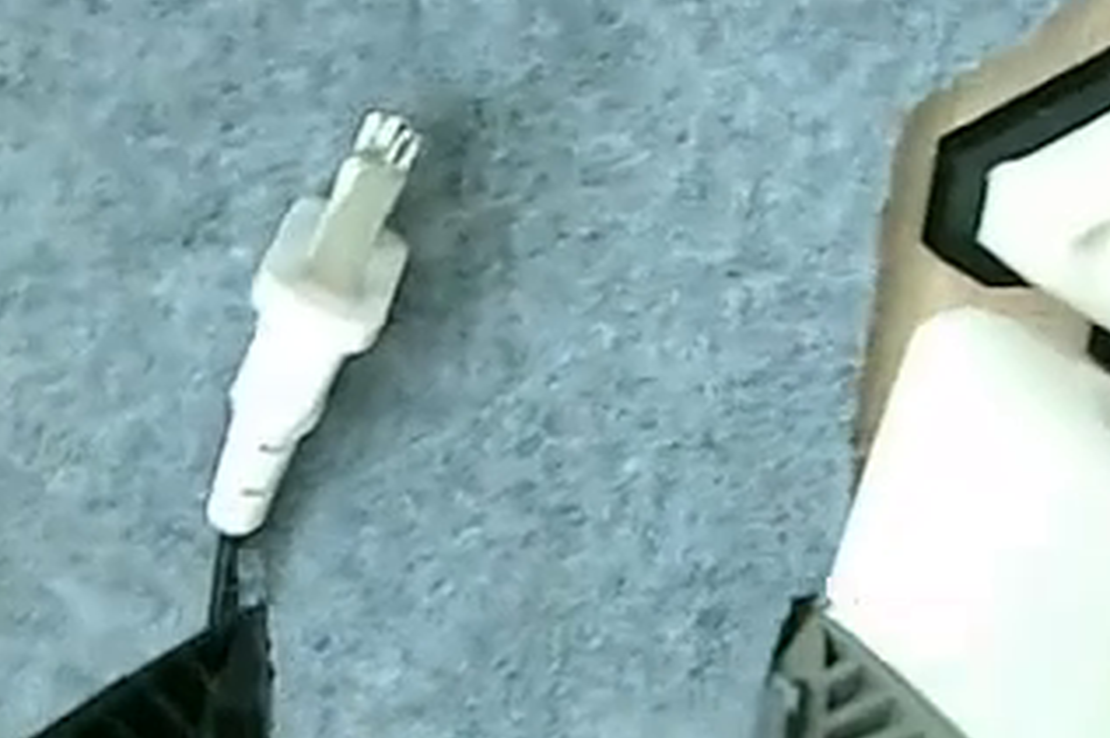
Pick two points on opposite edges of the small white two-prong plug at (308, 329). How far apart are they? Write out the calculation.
Physical size ≈ 5.4 cm
Endpoints: (225, 538), (394, 115)
Apparent size = √((394 − 225)² + (538 − 115)²) = 456 px
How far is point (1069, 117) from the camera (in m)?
0.180
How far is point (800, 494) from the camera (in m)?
0.203
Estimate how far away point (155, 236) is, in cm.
18.5
